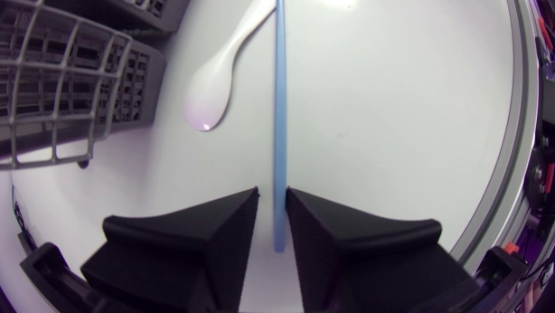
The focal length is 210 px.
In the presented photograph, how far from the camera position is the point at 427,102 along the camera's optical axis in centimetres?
9.9

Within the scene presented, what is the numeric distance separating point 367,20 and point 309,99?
0.200 ft

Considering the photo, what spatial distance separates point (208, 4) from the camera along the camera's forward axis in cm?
9.4

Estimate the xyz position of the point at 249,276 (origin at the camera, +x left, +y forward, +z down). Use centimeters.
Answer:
(1.9, 13.1, 8.8)

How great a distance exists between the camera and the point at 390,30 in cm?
9.1

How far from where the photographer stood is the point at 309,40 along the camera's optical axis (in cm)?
9.7

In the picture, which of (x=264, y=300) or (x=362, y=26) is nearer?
(x=362, y=26)

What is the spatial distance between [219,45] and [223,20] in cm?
1.7

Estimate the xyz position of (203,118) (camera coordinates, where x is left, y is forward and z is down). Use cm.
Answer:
(4.1, 10.9, -2.1)

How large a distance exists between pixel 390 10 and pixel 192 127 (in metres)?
0.142

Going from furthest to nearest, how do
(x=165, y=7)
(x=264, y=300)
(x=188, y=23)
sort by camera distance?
1. (x=264, y=300)
2. (x=188, y=23)
3. (x=165, y=7)

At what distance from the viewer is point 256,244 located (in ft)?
0.407

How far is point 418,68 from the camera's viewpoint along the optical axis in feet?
0.311

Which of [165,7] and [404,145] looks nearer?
[165,7]

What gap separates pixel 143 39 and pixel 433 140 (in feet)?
0.667

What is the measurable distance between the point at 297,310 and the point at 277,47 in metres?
0.195

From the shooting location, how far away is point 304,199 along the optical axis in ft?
0.286

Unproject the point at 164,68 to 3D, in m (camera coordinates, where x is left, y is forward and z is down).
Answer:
(0.069, 0.104, -0.053)

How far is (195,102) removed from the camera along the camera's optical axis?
0.107m

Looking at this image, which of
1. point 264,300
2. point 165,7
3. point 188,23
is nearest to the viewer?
point 165,7

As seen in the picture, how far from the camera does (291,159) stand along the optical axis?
111mm

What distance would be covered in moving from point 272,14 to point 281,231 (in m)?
0.126

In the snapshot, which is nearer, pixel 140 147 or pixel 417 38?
pixel 417 38
